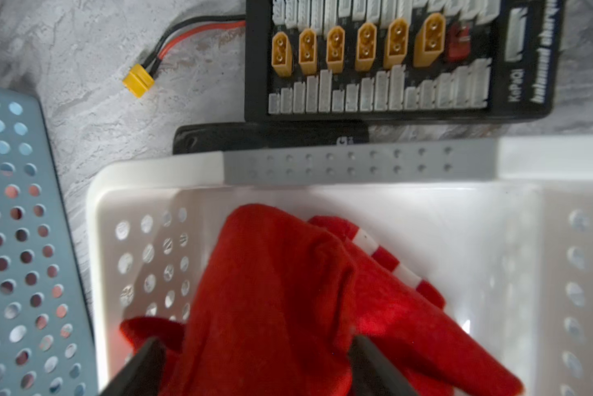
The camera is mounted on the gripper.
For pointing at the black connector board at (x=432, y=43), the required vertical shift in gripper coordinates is up.
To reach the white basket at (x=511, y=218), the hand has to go right.
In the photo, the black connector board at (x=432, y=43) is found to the right of the gripper.
